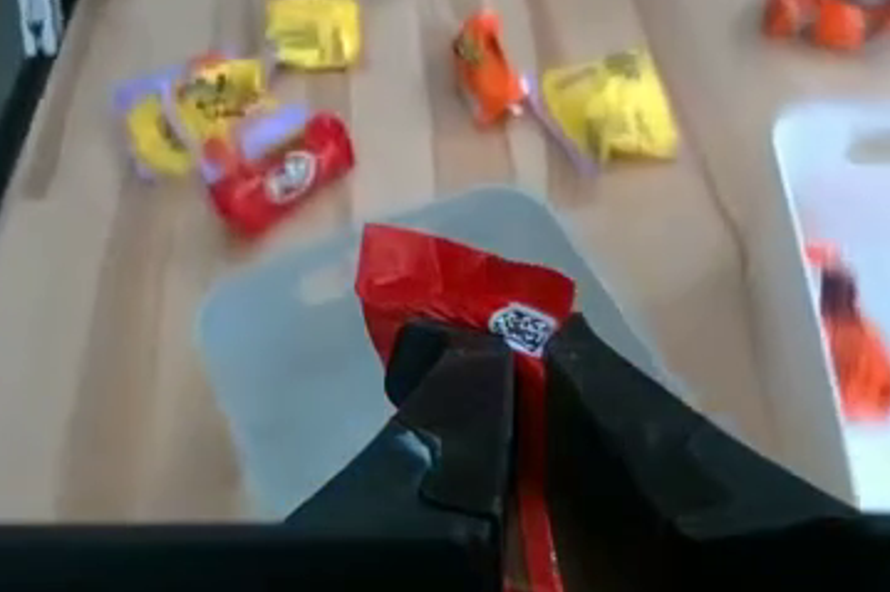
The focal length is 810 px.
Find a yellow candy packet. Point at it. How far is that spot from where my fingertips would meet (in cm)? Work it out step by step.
Where the fingertips would meet: at (539, 361), depth ≈ 10.9 cm
Yellow candy packet: at (603, 95), depth ≈ 44.0 cm
Forward = object depth − fingertip depth = 44.0 − 10.9 = 33.1 cm
Right of the fingertips ≈ 6.7 cm
Down from the fingertips ≈ -8.8 cm
Total distance = √(forward² + right² + down²) = √(33.1² + 6.7² + (-8.8)²) = 34.9 cm
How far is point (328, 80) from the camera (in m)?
0.482
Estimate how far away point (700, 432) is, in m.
0.074
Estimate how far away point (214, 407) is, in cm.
34.5
